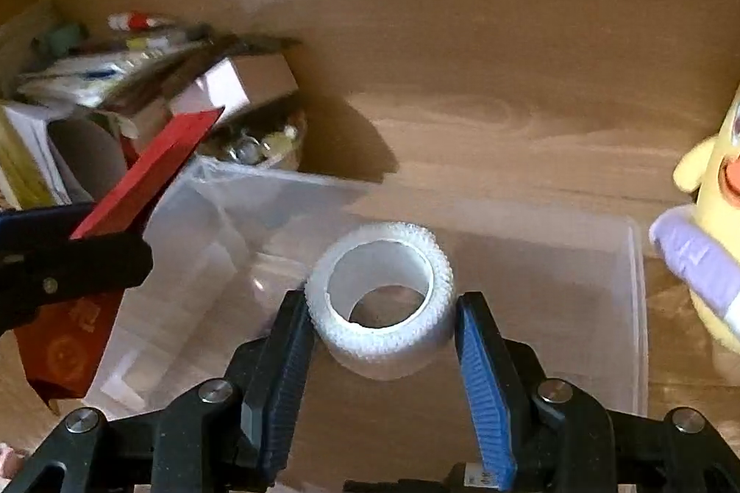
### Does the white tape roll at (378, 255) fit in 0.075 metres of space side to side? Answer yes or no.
Yes

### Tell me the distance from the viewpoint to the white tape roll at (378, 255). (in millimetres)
128 millimetres

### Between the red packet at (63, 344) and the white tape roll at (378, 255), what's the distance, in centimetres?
11.1 centimetres

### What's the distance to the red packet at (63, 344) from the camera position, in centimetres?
12.0 centimetres

